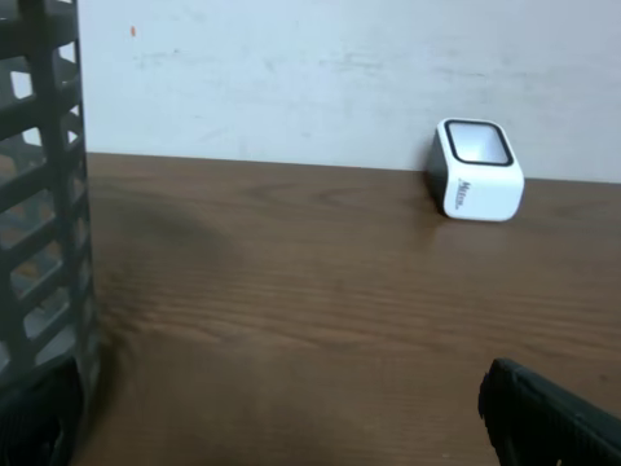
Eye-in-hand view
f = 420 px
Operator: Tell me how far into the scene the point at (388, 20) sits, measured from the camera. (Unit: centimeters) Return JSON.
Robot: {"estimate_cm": 51.9}
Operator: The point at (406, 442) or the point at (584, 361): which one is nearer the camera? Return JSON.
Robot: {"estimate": "point at (406, 442)"}
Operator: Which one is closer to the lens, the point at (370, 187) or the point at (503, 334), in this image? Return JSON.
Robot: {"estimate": "point at (503, 334)"}
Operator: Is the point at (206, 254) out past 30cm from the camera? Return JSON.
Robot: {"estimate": true}
